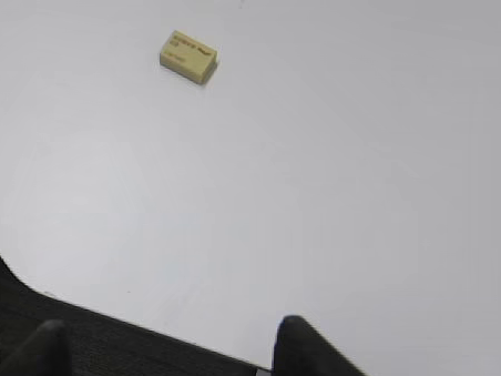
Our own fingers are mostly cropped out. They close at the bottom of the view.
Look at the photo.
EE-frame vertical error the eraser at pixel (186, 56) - 0.040m up
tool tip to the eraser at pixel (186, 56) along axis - 0.267m
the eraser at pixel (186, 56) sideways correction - 0.012m right
